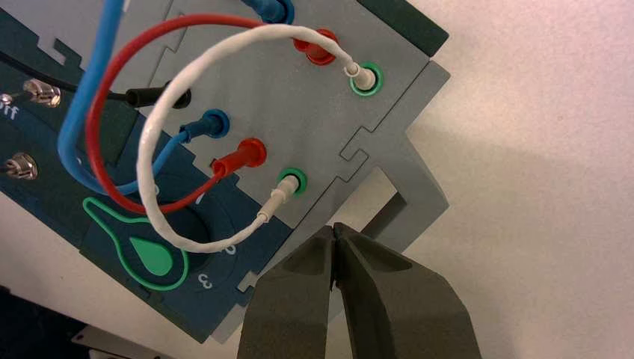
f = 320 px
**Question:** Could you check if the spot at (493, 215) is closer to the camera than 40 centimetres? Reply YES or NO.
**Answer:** YES

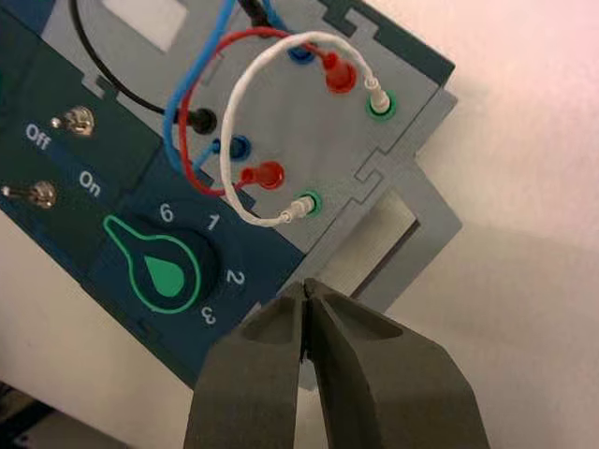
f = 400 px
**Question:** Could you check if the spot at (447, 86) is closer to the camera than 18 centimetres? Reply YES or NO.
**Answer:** NO

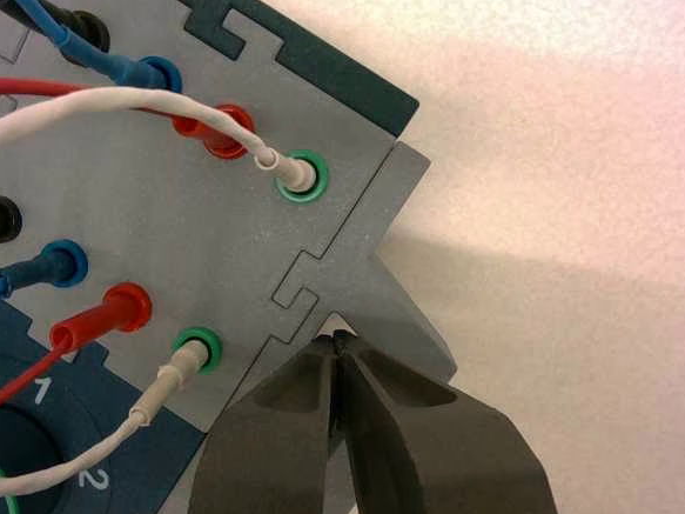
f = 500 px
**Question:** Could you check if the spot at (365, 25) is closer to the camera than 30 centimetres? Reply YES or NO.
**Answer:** YES

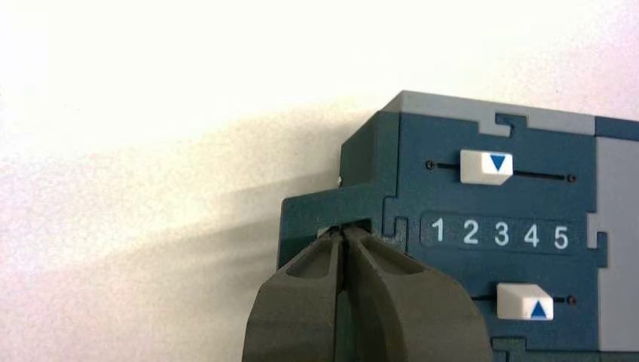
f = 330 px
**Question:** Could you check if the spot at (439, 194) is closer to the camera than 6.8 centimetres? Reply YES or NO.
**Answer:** NO

